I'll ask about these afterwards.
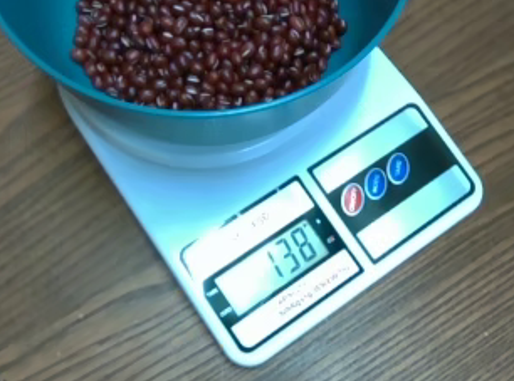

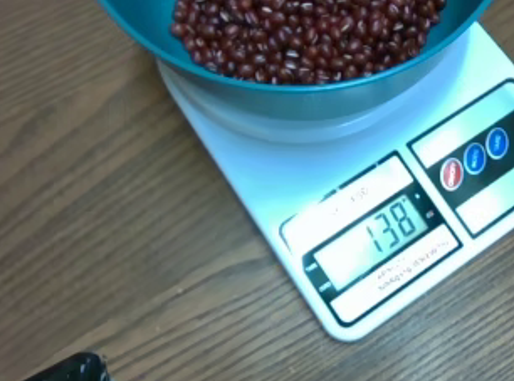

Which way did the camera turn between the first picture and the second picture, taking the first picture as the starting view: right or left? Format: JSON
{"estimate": "left"}
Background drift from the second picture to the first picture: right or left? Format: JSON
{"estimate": "left"}
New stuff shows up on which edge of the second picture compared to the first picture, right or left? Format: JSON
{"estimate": "left"}
